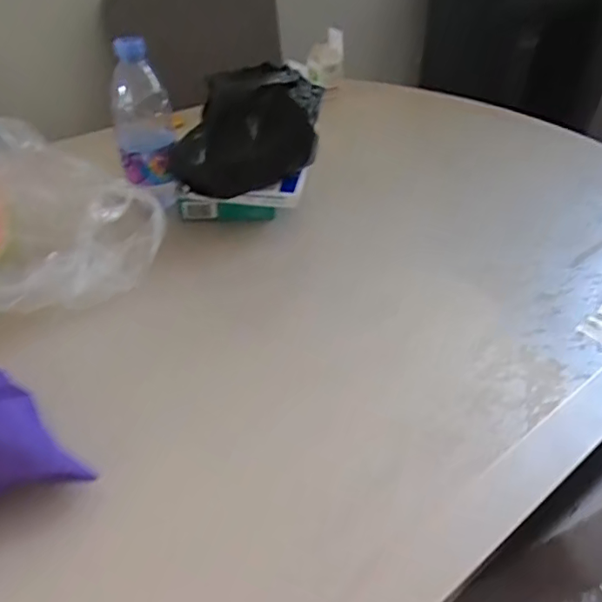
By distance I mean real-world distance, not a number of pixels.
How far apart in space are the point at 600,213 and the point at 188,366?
1.932 feet

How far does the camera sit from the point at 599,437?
0.422 m

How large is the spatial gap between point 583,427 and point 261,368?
31.0 cm

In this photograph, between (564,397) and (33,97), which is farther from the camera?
(33,97)

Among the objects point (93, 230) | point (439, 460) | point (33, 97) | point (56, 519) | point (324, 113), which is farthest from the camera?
point (33, 97)

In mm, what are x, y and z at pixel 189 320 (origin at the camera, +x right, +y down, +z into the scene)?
(-120, 21, 568)

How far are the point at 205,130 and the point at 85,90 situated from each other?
81.6cm

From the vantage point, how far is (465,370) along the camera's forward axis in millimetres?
485

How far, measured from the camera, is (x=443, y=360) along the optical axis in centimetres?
50.0

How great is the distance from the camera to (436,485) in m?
0.414

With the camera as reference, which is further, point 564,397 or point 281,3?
point 281,3

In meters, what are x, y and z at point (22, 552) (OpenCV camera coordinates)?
(-0.193, 0.174, 0.365)

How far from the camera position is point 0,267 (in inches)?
19.34

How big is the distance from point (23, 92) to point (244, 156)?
98.7cm

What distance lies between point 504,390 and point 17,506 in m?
0.393

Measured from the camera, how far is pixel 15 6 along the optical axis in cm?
112.5

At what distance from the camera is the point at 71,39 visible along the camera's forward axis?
114.5 centimetres

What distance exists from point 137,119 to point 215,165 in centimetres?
11.7

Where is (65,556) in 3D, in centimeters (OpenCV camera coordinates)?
(-16.6, 18.0, 37.3)

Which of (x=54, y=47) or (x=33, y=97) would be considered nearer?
(x=54, y=47)

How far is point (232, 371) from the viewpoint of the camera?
57.9 centimetres

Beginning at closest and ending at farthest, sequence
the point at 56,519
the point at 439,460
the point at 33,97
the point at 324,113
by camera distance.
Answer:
1. the point at 56,519
2. the point at 439,460
3. the point at 324,113
4. the point at 33,97

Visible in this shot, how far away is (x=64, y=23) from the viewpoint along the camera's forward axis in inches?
44.01
